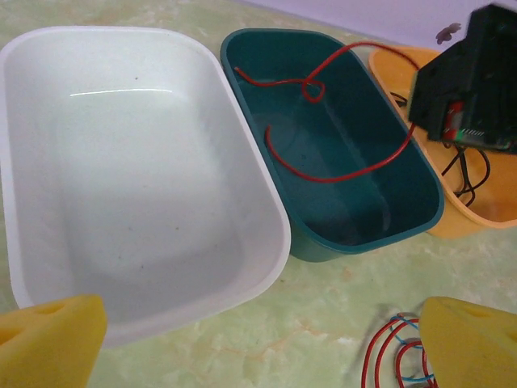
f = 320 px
Input: Determine the axial distance between the fingertips and the orange bin located at 493,210.
(A) 86.2 centimeters
(B) 156.3 centimeters
(C) 26.2 centimeters
(D) 47.5 centimeters
Output: C
Input: How far is the teal bin located at 336,137 from my fingertips?
(A) 66.8 centimeters
(B) 146.6 centimeters
(C) 13.9 centimeters
(D) 30.4 centimeters
Output: D
Input: I need to line up with the orange bin located at 493,210. How far sideways?
(A) right 28.0 centimeters
(B) left 28.0 centimeters
Output: A
